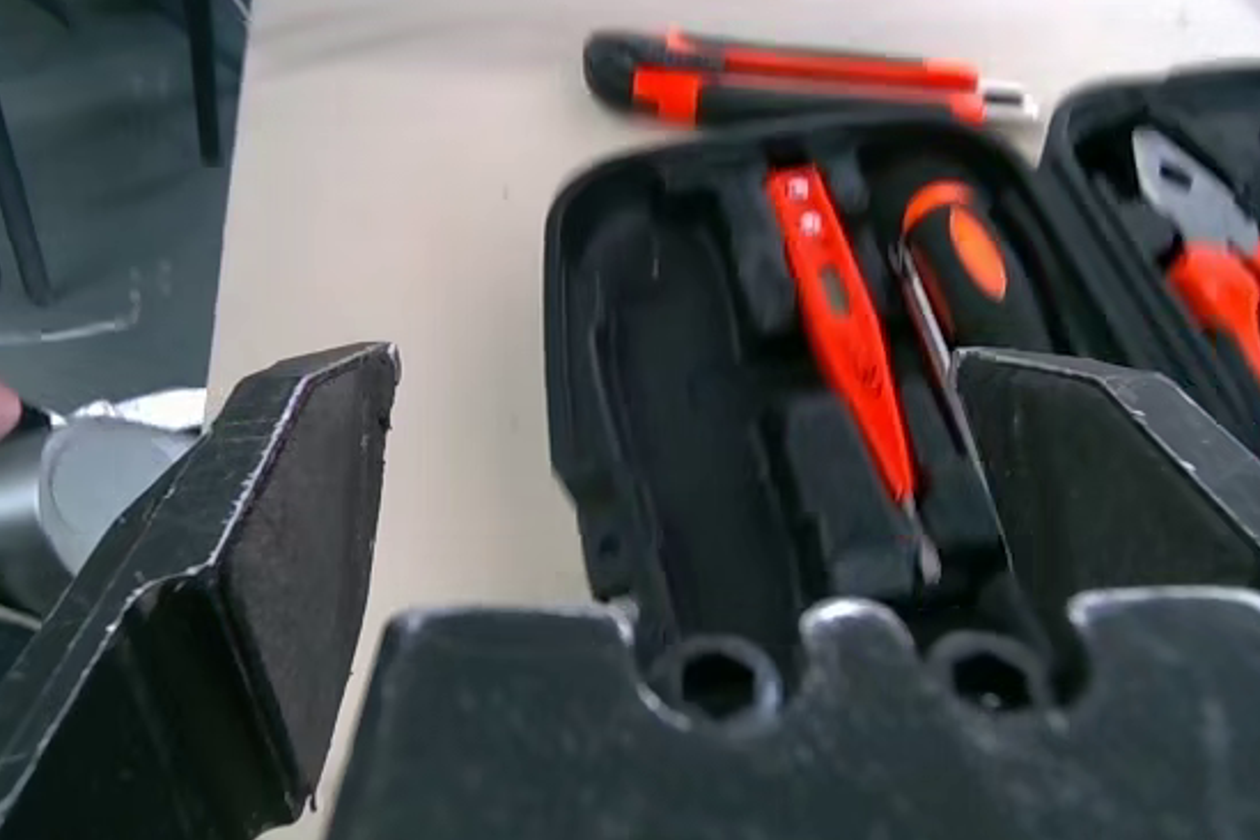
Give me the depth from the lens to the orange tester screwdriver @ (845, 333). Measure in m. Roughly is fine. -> ~0.23 m
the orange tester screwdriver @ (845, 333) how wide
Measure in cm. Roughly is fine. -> ~2 cm
